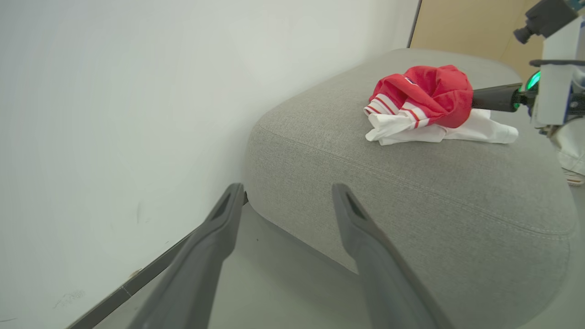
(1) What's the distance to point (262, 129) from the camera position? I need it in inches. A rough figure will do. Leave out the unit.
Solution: 17
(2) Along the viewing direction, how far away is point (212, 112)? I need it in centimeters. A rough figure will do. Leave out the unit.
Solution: 47
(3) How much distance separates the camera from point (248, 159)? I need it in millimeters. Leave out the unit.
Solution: 452
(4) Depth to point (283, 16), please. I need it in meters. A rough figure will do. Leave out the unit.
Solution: 0.52
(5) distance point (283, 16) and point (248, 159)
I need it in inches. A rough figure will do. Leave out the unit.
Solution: 14
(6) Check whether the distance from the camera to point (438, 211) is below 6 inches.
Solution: no
